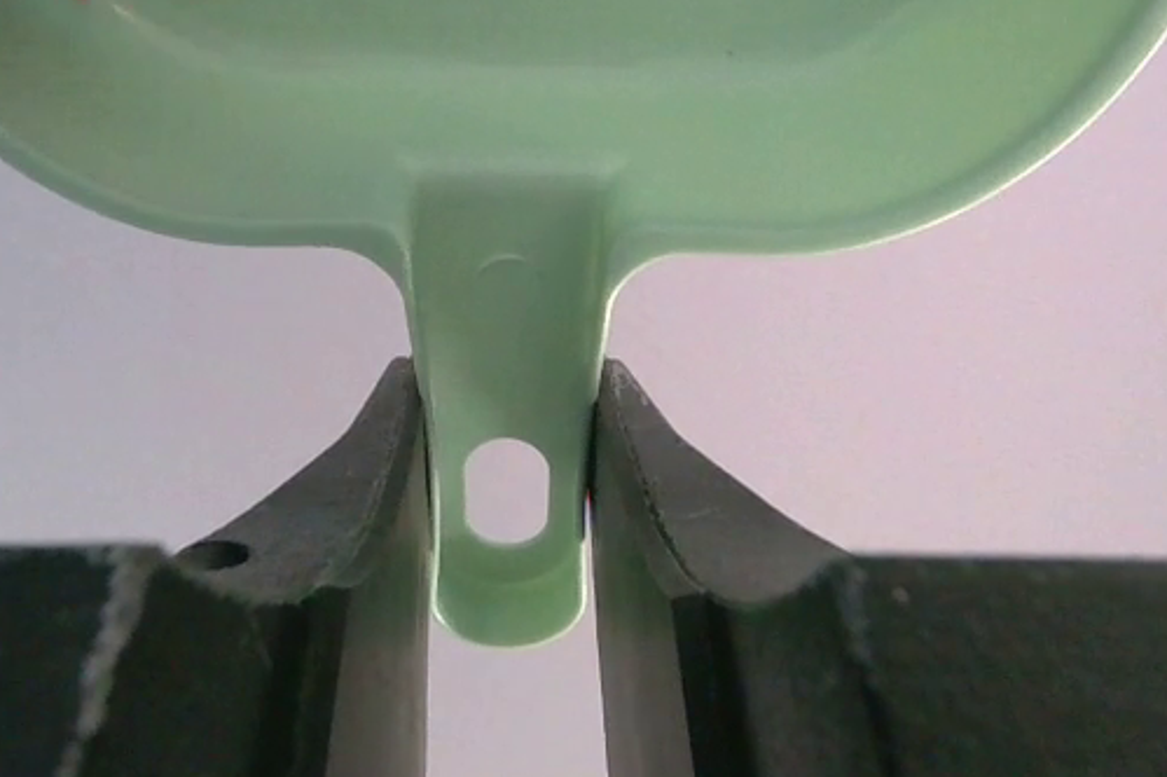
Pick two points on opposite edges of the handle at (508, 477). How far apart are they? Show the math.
Real span: about 6.6 cm
Edges: (508, 174), (508, 644)
Apparent span = 644 - 174 = 470 px
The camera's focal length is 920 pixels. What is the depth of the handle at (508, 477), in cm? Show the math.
Distance from the camera = focal length * real span / apparent span = 920 * 6.6 / 470 = 12.9 cm
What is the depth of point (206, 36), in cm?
12.3
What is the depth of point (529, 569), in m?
0.133
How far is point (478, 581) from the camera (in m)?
0.132
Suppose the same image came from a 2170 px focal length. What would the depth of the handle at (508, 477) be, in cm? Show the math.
Distance from the camera = focal length * real span / apparent span = 2170 * 6.6 / 470 = 30.5 cm
